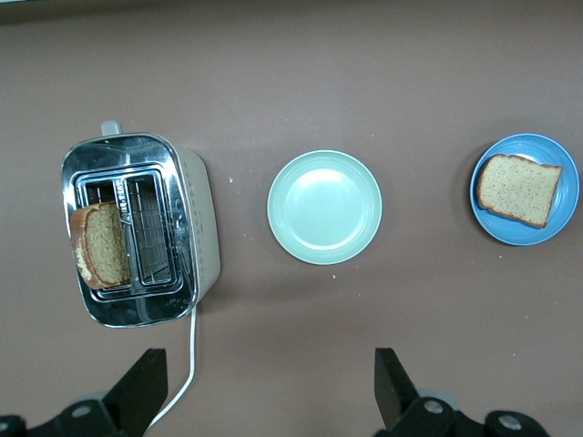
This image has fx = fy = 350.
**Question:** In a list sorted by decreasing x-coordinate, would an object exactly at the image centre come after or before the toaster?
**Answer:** before

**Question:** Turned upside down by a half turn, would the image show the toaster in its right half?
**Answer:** yes

